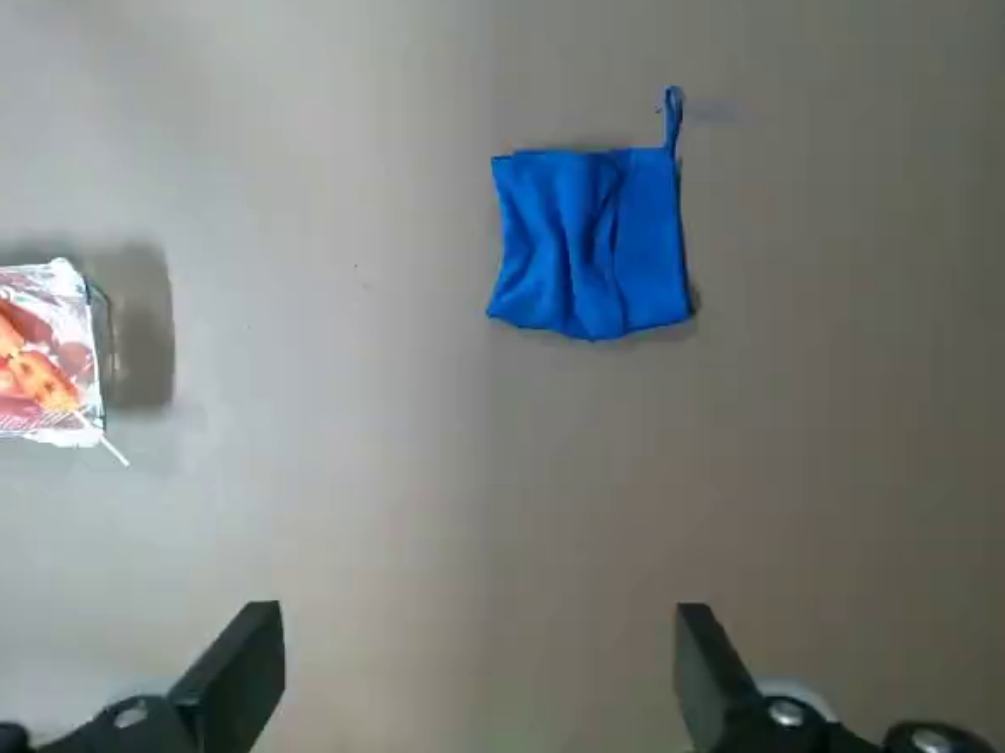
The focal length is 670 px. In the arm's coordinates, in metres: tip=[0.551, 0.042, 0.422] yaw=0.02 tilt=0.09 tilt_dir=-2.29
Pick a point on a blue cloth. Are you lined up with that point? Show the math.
Blue cloth: at (592, 270)
Where the gripper would land: (540, 353)
Gap right in the image ~ 0.042 m
Gap up in the image ~ 0.070 m
Image right, in the arm's axes = (cos(yaw), sin(yaw)) = (cos(0.02), sin(0.02)) = (1.000, 0.020)
Image up, in the arm's axes = (-sin(yaw), cos(yaw)) = (-0.020, 1.000)
Move = gap right * image right + gap up * image up = 0.042 * (1.000, 0.020) + 0.070 * (-0.020, 1.000) = (0.041, 0.071) m
New position = tip + move = (0.551, 0.042) + (0.041, 0.071) = (0.592, 0.113) m
Length of the move = sqrt(0.041**2 + 0.071**2) = 0.082 m
Lined up (within 0.02 m)? 0.082 >= 0.02, so no
